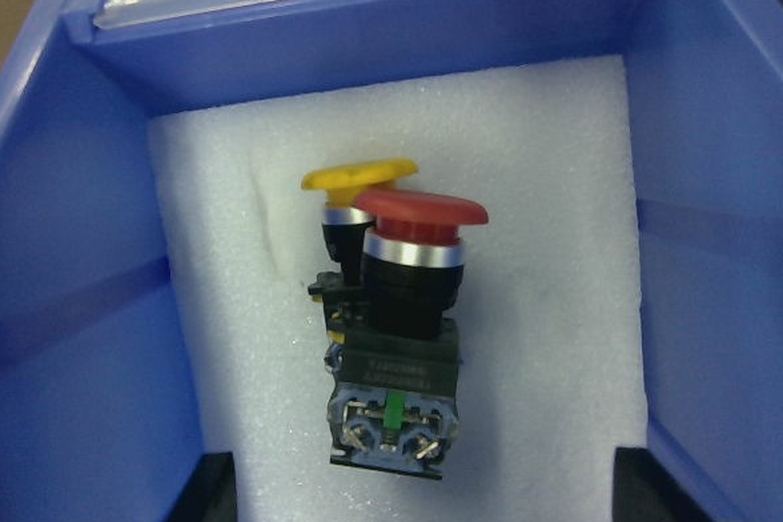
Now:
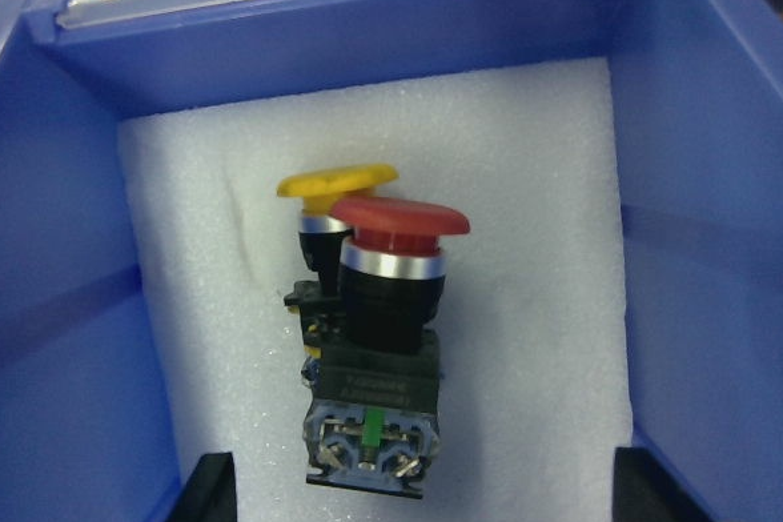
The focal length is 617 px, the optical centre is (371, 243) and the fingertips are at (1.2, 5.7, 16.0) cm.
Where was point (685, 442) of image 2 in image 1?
[698, 430]
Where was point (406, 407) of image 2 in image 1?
[426, 391]
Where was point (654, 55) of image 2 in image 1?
[669, 53]
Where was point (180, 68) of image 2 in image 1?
[209, 67]
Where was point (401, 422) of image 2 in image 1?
[421, 405]
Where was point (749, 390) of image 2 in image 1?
[760, 378]
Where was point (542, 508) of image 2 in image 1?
[558, 495]
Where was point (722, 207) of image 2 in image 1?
[734, 199]
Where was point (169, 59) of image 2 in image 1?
[199, 58]
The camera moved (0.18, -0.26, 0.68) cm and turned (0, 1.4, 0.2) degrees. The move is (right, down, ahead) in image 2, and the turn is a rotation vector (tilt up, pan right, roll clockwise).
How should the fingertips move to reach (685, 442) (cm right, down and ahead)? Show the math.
In image 1: (698, 430)
Lens distortion: small
With the camera's turn undone = (698, 430) rotated by (0, -1.4, -0.2) degrees = (680, 427)
Shift in y = 427 - 442 = -15 px
Pixels from centre = 427 - 243 = 184 px
Depth = (focal length * move down - pixels from centre * move ahead) / shift = (617 * (-0.26) - 184 * 0.68) / (-15) = (-160.42 - 125.12) / (-15) = -285.54 / (-15) = 19.0 cm
Right of the camera = (x - centre x) * depth / focal length = (685 - 371) * 19.0 / 617 = 9.7 cm
Down from the camera = (y - centre y) * depth / focal length = (442 - 243) * 19.0 / 617 = 6.1 cm
Offset = (right, down, depth) - fingertips = (9.7, 6.1, 19.0) - (1.2, 5.7, 16.0) = (8.5, 0.4, 3.0) cm
If I closed now, would that point be between the fingertips? no
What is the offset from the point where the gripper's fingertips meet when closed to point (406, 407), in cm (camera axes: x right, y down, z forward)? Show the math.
In image 1: (426, 391)
Lens distortion: small
With the camera's turn undone = (426, 391) rotated by (0, -1.4, -0.2) degrees = (411, 391)
Shift in y = 391 - 407 = -16 px
Pixels from centre = 391 - 243 = 148 px
Depth = (focal length * move down - pixels from centre * move ahead) / shift = (617 * (-0.26) - 148 * 0.68) / (-16) = (-160.42 - 100.64) / (-16) = -261.06 / (-16) = 16.3 cm
Right of the camera = (x - centre x) * depth / focal length = (406 - 371) * 16.3 / 617 = 0.9 cm
Down from the camera = (y - centre y) * depth / focal length = (407 - 243) * 16.3 / 617 = 4.3 cm
Offset = (right, down, depth) - fingertips = (0.9, 4.3, 16.3) - (1.2, 5.7, 16.0) = (-0.3, -1.4, 0.3) cm
If I closed now, would that point be between the fingertips? maybe
